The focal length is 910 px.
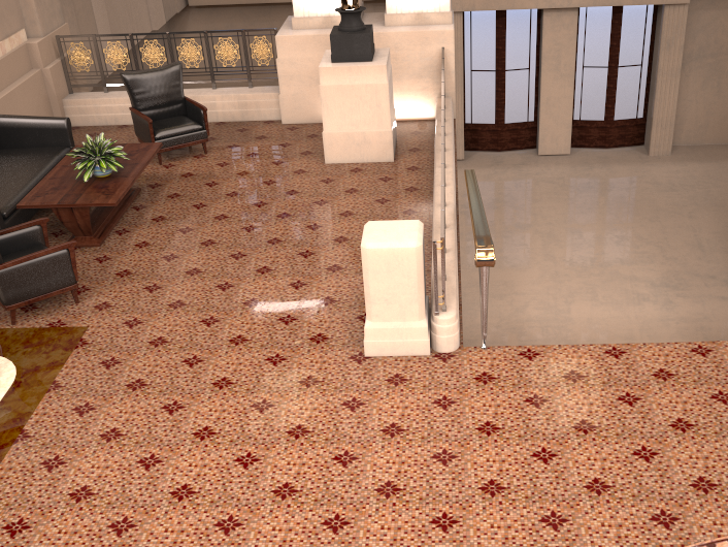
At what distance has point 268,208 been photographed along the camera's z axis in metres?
8.49

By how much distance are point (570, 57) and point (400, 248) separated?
12.3 meters

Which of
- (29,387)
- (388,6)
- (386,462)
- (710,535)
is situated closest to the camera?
(710,535)

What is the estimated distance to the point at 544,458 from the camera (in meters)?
5.00

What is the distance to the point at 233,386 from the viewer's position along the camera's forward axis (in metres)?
5.89

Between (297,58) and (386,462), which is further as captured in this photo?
(297,58)

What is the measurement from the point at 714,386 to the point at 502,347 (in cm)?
139

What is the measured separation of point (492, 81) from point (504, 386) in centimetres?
1267

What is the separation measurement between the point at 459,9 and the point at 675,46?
12.9 feet

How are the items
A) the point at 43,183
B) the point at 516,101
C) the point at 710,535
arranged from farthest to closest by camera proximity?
the point at 516,101 > the point at 43,183 > the point at 710,535

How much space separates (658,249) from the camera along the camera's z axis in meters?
13.9

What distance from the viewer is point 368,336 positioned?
604 centimetres

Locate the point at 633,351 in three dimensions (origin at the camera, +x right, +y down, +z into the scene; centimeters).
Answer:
(179, 51, 592)

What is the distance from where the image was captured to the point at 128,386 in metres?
5.98

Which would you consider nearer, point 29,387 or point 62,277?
point 29,387

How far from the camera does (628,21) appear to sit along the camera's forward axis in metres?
16.8

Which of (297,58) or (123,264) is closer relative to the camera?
(123,264)

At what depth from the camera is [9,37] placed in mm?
10284

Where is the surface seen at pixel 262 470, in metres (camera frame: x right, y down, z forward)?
(-0.58, 1.11, 5.10)

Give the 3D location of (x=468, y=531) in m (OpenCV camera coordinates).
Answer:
(0.53, 1.31, 4.52)

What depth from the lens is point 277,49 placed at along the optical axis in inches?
407

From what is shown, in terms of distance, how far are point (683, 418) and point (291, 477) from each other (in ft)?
7.64

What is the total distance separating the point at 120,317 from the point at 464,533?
11.2 ft
